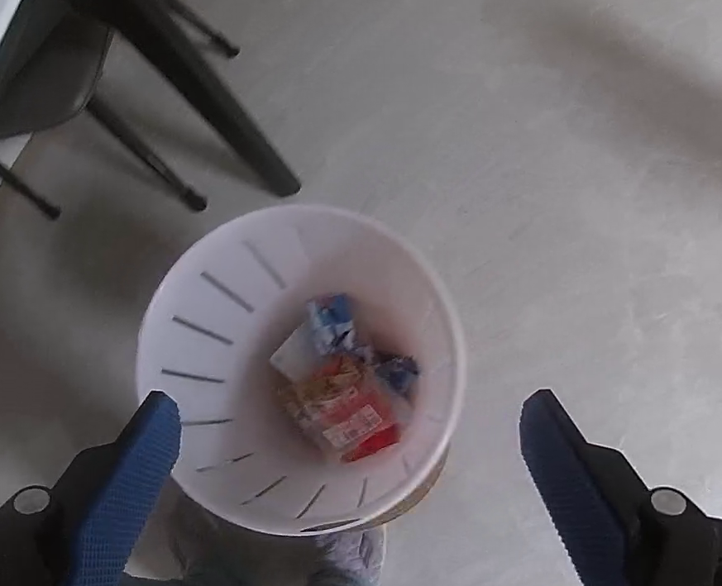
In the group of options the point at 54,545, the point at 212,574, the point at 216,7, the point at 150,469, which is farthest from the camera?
the point at 216,7

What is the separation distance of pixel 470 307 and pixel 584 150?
395mm

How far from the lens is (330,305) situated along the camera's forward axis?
53.2 cm

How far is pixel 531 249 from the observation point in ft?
2.889

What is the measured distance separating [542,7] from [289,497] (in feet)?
3.755

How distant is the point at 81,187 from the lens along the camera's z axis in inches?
42.85

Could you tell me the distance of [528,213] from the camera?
897mm

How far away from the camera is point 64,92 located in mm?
595

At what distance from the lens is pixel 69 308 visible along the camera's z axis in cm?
100.7

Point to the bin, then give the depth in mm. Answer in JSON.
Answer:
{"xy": [202, 259], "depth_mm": 407}

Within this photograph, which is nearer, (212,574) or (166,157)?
(212,574)

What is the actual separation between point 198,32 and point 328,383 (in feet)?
3.408

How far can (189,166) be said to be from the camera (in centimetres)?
104.2

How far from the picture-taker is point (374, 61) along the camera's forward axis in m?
1.036

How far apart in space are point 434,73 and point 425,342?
0.718 meters

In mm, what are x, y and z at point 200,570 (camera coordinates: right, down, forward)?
(-276, 491, 770)

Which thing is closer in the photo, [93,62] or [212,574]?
[93,62]

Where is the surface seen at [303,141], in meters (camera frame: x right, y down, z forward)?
(-0.118, -0.309, 1.010)
